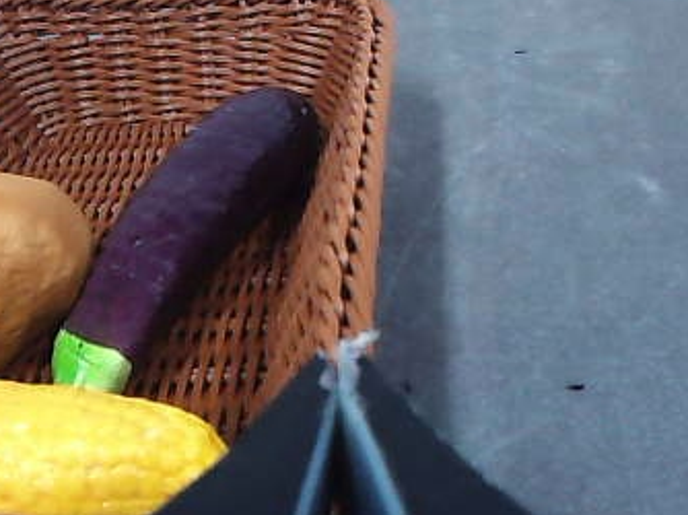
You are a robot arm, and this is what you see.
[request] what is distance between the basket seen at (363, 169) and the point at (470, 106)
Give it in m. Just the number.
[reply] 0.175
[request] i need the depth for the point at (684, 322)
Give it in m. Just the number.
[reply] 0.311
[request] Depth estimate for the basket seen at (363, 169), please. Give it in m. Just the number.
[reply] 0.275
